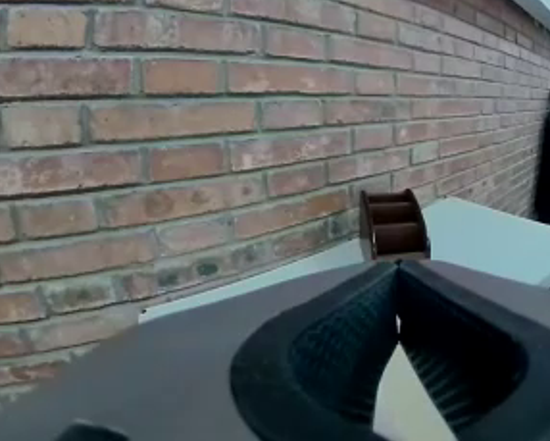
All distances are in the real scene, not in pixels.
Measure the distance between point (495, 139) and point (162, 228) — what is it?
102.5cm

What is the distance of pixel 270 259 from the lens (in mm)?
556

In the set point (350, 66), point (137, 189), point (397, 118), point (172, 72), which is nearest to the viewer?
point (172, 72)

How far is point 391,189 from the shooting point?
2.078 ft

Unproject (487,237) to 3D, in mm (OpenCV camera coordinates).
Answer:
(449, 67, 537)

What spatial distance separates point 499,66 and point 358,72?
25.96 inches

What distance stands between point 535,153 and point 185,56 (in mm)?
1576

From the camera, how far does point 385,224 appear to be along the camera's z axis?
484 mm

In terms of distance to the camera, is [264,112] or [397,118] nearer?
[264,112]

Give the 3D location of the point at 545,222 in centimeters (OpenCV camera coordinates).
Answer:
(143.2, 12.1, 117.1)

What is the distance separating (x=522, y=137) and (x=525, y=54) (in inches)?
15.19

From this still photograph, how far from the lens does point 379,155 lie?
1.904 feet

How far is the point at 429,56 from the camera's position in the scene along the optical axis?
540mm

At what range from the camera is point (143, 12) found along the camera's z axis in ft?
1.090

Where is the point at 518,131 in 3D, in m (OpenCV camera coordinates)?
(0.997, -0.322, 0.885)

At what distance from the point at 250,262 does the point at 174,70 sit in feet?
1.071

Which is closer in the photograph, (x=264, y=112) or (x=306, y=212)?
(x=264, y=112)

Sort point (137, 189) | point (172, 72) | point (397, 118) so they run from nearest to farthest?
1. point (172, 72)
2. point (137, 189)
3. point (397, 118)

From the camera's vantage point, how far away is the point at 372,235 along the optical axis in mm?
466

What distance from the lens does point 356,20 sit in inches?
17.26

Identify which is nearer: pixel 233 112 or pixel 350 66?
pixel 233 112

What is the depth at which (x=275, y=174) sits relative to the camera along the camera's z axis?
1.637ft

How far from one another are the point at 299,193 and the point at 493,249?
0.412 metres
